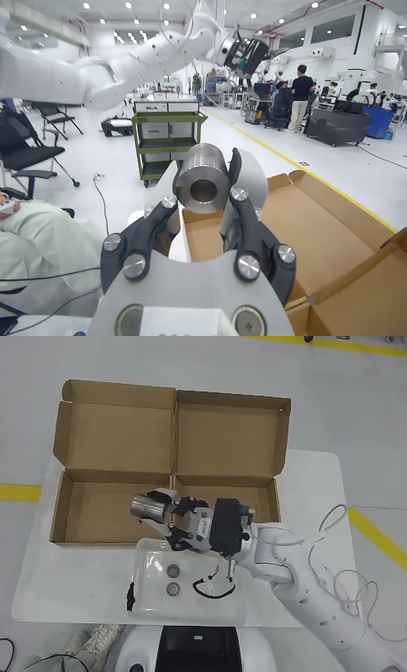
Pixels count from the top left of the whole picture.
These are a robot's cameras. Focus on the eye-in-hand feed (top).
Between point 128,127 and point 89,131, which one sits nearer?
point 128,127

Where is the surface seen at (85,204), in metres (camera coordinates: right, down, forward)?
(-1.068, 0.410, 1.389)

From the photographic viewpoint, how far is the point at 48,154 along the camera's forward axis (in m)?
1.32

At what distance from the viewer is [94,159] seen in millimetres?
2219

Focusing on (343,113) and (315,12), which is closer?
(343,113)

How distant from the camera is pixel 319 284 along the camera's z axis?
28.9cm

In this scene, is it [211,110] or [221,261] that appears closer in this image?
[221,261]

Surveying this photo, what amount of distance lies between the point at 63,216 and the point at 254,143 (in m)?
2.94

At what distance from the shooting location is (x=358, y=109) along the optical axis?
2613mm

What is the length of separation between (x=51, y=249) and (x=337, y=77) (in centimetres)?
449.6

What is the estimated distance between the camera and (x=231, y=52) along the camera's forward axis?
362 mm

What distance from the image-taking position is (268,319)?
4.4 cm

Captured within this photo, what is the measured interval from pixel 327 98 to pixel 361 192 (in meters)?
2.21

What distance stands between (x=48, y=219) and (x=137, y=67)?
614mm

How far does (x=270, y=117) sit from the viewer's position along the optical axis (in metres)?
3.81

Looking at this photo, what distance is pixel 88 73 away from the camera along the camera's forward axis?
14.01 inches

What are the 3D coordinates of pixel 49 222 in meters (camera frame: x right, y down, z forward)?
(-0.541, 0.219, 0.515)
